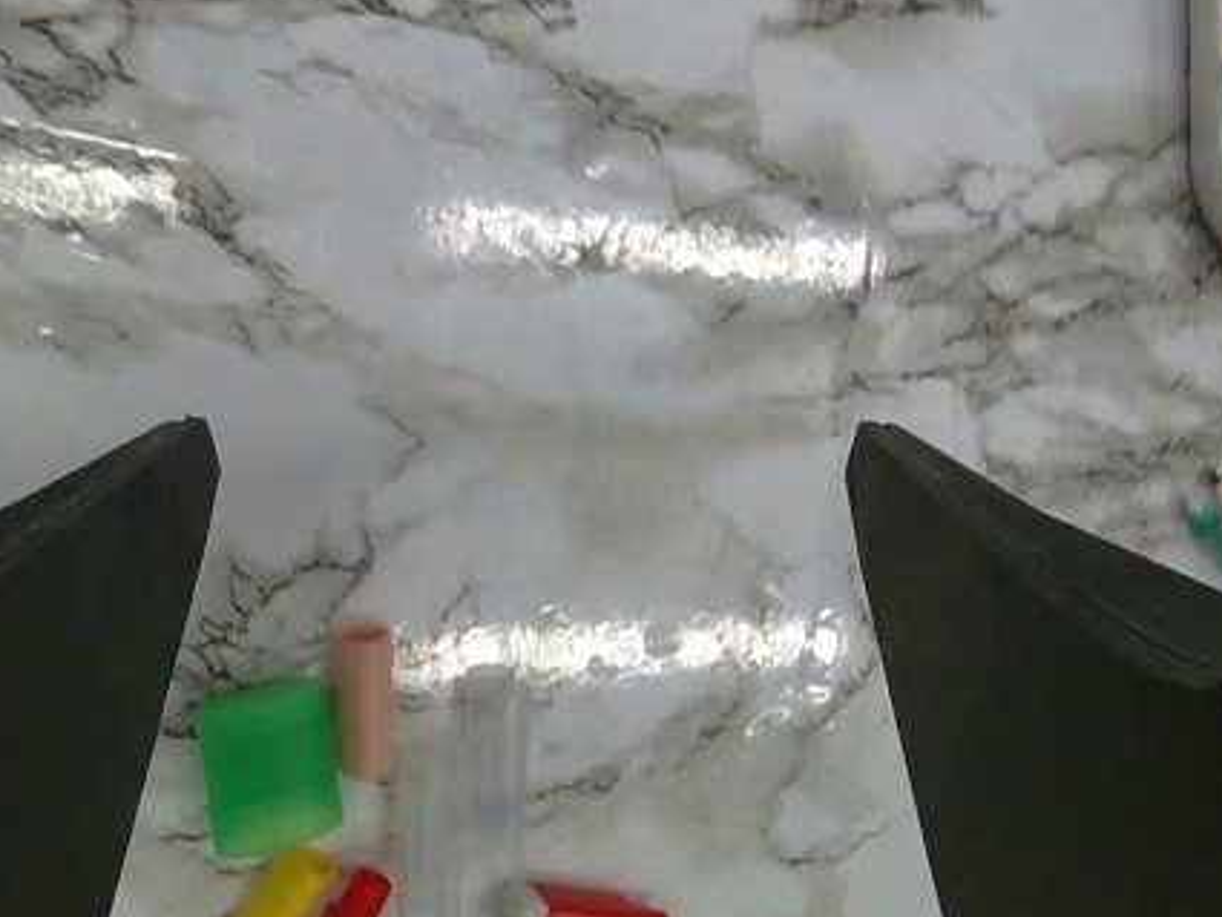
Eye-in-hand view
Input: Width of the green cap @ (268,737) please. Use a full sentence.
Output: To grasp the green cap @ (268,737), the gripper must open about 2.6 centimeters.
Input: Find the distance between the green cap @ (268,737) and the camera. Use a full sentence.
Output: From the lens, the green cap @ (268,737) is about 22.9 centimeters away.
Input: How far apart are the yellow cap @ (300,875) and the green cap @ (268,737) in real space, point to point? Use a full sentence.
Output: Between the yellow cap @ (300,875) and the green cap @ (268,737), the distance is 3.3 centimeters.
